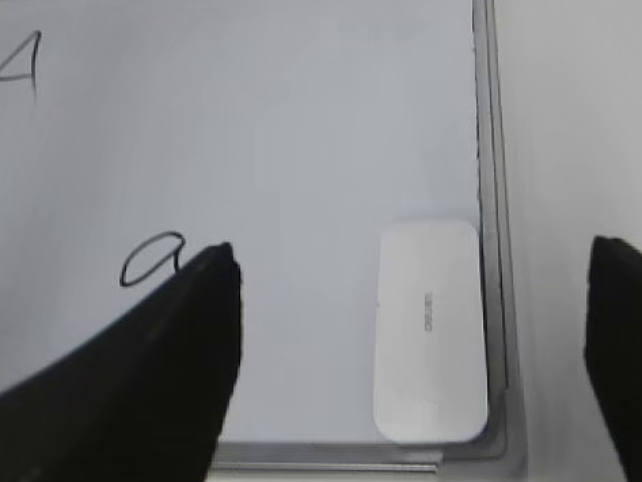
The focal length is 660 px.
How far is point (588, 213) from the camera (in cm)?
43.9
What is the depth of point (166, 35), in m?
0.59
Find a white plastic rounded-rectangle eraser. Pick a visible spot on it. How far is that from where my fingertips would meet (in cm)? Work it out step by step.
Where the fingertips would meet: at (410, 286), depth ≈ 12.1 cm
White plastic rounded-rectangle eraser: at (430, 348), depth ≈ 37.4 cm
Ahead = object depth - fingertip depth = 37.4 - 12.1 = 25.3 cm
Right of the fingertips ≈ 0.9 cm
Down from the fingertips ≈ 8.8 cm
Distance = sqrt(ahead^2 + right^2 + down^2) = sqrt(25.3^2 + 0.9^2 + 8.8^2) = 26.8 cm
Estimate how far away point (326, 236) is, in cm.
44.6
